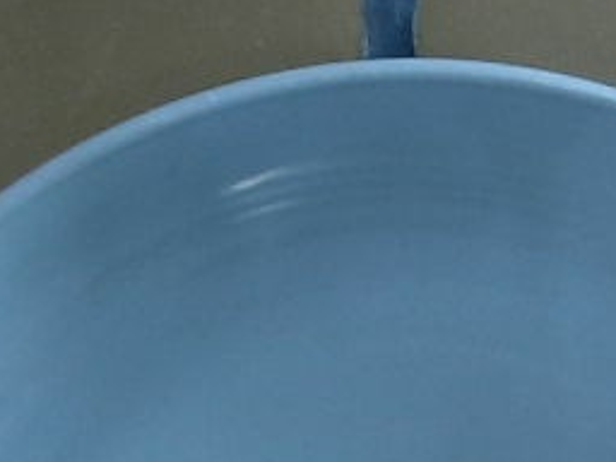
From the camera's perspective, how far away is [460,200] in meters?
0.183

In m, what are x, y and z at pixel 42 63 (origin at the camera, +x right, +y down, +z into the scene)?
(-0.047, -0.030, 0.199)

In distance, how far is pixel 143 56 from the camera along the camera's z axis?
0.198 m

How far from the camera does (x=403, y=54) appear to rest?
19.6 centimetres

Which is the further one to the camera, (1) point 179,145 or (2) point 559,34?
(2) point 559,34

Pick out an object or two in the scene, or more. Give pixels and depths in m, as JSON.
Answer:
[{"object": "plate", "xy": [326, 419], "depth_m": 0.183}]

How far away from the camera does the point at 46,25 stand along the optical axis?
7.86 inches

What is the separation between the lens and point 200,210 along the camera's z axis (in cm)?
17.7

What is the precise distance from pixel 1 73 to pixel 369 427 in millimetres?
89

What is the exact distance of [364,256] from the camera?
185 mm

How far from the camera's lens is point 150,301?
0.181 meters

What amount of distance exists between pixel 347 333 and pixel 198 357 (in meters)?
0.025

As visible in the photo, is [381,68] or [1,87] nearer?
[381,68]

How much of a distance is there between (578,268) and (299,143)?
0.168ft

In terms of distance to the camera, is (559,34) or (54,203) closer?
(54,203)

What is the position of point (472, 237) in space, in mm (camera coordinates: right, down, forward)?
(28, 1, 184)

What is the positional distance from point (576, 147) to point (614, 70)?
28mm

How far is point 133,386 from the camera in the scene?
18.3cm
